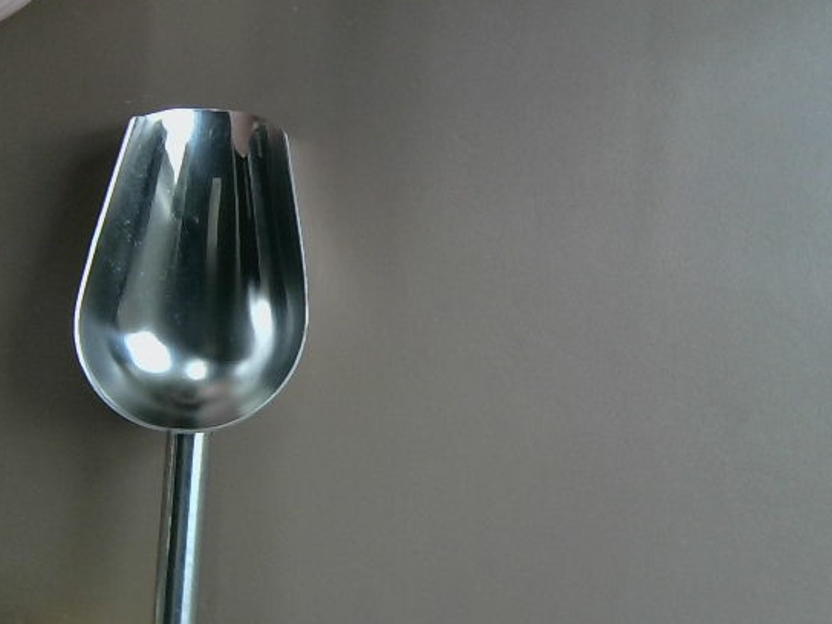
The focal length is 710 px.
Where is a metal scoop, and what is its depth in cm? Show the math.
Position in the image: (190, 320)
Opposite edges: (76, 348), (266, 401)
Apparent size = √((266 − 76)² + (401 − 348)²) = 197 px
Actual size ≈ 8.2 cm
Depth = focal length × actual size ÷ apparent size = 710 × 8.2 ÷ 197 = 29.6 cm
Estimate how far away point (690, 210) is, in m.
0.349
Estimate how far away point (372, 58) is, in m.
0.335
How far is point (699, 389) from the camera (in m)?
0.357
